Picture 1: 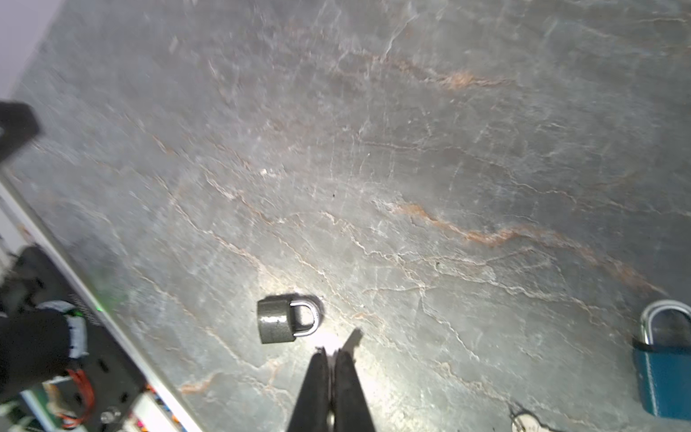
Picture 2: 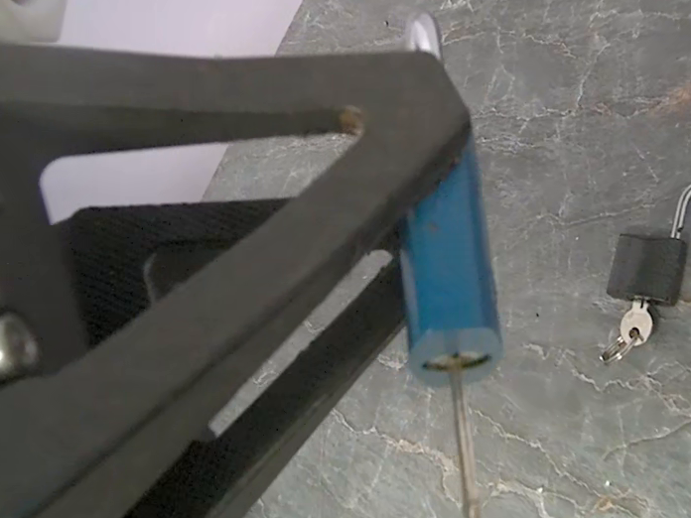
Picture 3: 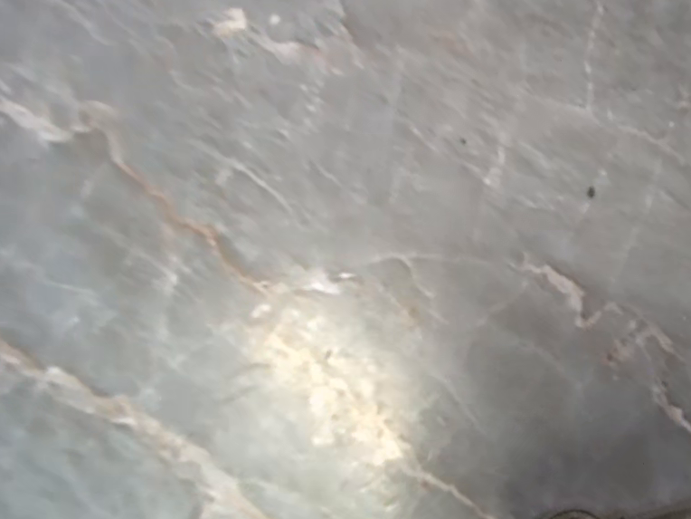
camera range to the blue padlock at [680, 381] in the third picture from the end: 19 cm
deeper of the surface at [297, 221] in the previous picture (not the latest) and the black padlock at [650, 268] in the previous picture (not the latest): The black padlock at [650, 268] in the previous picture (not the latest)
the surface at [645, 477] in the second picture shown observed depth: 27 cm
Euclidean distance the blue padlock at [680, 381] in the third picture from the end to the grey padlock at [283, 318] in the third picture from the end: 25 cm
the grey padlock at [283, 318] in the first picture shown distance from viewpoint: 24 cm
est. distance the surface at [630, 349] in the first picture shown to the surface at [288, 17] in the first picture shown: 35 cm
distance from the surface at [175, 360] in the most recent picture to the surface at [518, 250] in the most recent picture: 7 cm
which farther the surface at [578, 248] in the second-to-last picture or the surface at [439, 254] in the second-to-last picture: The surface at [578, 248] in the second-to-last picture
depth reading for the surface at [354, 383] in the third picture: 12 cm
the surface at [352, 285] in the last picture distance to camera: 11 cm
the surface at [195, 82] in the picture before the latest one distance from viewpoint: 10 cm
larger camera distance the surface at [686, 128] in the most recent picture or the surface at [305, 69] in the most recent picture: The surface at [305, 69] in the most recent picture
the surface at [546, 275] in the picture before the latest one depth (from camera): 34 cm
